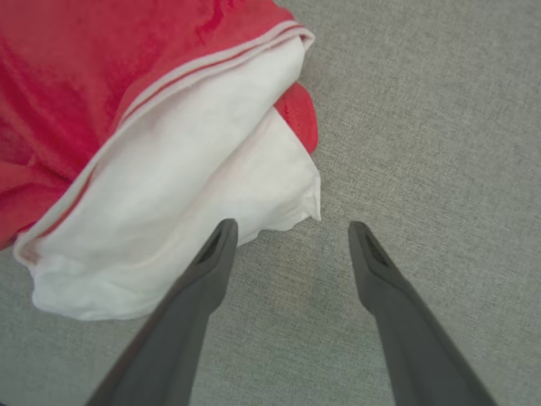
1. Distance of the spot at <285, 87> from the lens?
107 mm
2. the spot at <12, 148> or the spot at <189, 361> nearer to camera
the spot at <189, 361>
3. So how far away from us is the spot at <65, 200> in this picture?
103 mm
